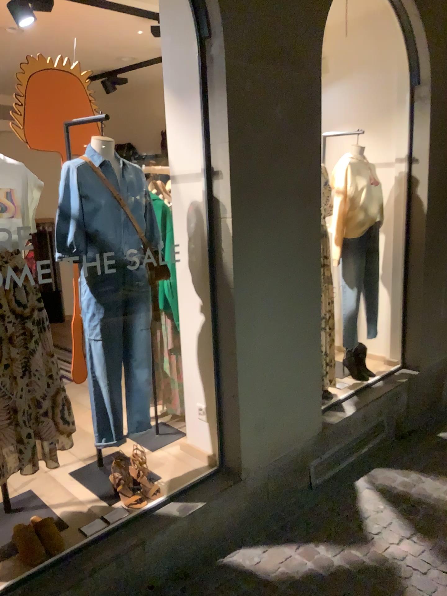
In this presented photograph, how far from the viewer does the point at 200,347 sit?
2.53m

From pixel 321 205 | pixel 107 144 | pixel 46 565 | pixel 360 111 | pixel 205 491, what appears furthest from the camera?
pixel 360 111

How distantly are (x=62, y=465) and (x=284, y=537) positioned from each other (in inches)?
46.7

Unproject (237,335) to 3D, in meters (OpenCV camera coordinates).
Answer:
(0.07, 0.21, 2.35)

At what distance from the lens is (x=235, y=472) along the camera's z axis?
2482 millimetres

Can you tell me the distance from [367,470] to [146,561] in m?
1.65

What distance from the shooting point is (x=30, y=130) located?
2.39 meters

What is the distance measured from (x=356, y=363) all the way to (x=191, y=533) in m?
1.93

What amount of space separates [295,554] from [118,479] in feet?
2.92

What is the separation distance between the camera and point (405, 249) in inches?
143

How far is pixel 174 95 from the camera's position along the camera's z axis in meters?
2.33

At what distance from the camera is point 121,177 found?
212cm

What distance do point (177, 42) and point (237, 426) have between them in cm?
182

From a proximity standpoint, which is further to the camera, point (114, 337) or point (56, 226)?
point (114, 337)

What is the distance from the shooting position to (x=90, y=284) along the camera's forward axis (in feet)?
6.84

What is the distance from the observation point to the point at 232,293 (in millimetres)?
2297

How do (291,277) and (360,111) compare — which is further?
(360,111)

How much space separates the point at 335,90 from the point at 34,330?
3110 mm

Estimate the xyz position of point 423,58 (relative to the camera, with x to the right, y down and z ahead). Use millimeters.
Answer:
(1350, -1565, 3346)

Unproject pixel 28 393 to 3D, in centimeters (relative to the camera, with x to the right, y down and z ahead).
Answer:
(-73, 38, 187)

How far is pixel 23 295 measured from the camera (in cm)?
182

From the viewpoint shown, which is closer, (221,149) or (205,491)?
(221,149)

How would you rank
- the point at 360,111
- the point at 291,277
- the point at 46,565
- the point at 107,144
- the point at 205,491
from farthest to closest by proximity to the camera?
the point at 360,111 → the point at 291,277 → the point at 205,491 → the point at 107,144 → the point at 46,565
